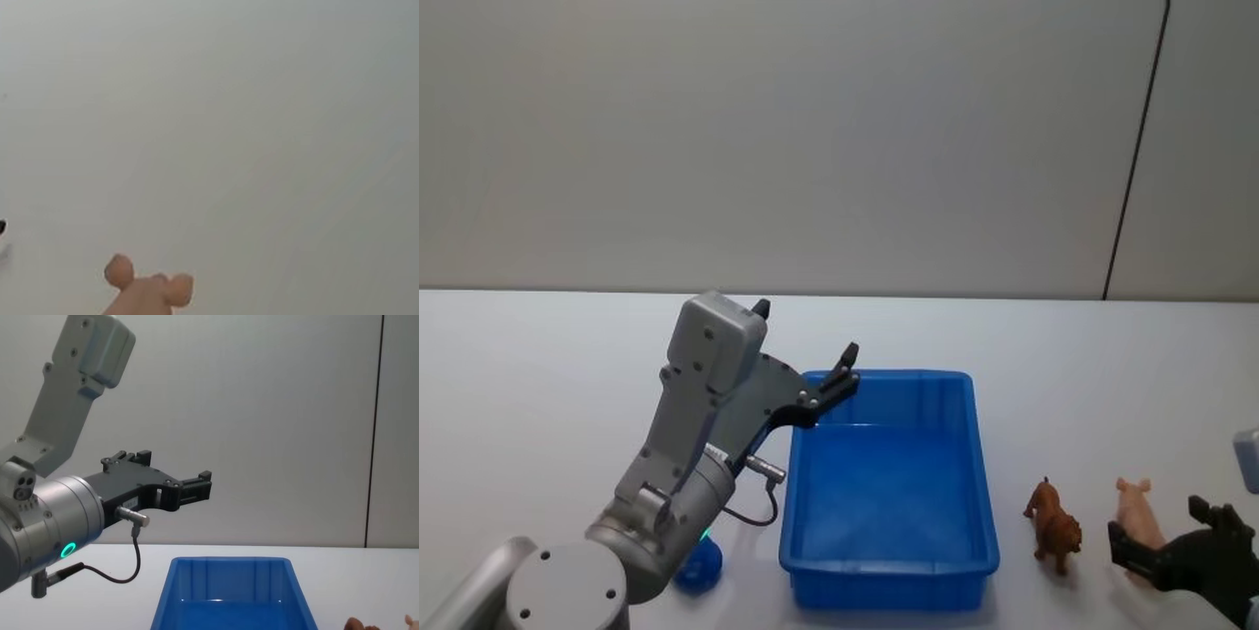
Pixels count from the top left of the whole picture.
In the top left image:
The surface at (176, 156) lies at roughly 32.2 centimetres from the camera.
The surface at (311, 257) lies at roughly 28.4 centimetres from the camera.
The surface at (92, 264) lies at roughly 26.1 centimetres from the camera.
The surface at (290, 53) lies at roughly 41.1 centimetres from the camera.
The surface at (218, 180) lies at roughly 31.4 centimetres from the camera.
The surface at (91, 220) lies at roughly 28.0 centimetres from the camera.
